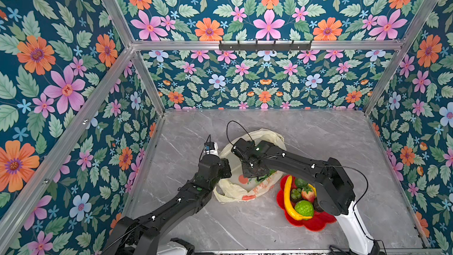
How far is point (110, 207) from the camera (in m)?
0.853
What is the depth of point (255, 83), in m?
1.141
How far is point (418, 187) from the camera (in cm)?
90.3
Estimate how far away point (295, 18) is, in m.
0.878
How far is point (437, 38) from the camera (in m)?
0.799
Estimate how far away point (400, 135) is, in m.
1.006
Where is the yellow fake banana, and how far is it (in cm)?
(292, 210), 82.2 cm
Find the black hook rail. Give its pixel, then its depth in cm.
(256, 47), 93.2 cm
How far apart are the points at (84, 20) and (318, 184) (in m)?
0.899
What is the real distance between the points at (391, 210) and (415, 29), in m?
0.748
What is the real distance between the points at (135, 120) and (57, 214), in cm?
49.7
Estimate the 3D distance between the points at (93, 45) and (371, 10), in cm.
104.8
